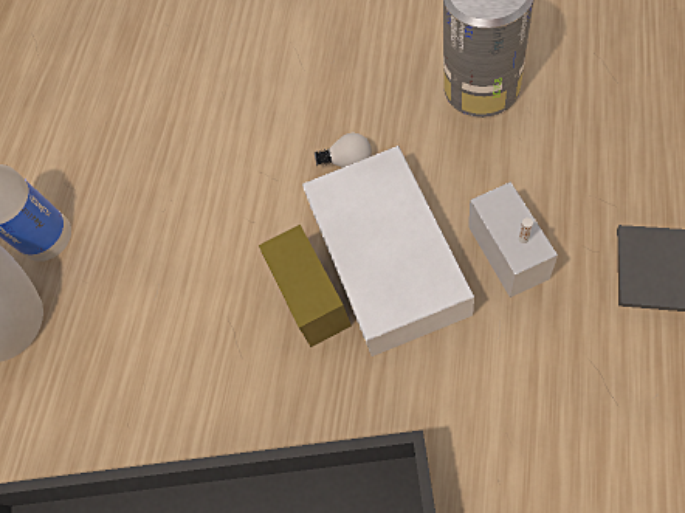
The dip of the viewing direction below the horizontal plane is 66°.
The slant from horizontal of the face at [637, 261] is 0°.
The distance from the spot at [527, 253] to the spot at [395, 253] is 0.094m.
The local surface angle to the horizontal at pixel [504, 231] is 0°.
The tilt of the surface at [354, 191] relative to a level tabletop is 0°.
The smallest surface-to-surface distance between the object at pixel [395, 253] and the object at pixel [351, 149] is 0.011m.
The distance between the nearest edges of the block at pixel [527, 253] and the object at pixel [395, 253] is 0.029m.
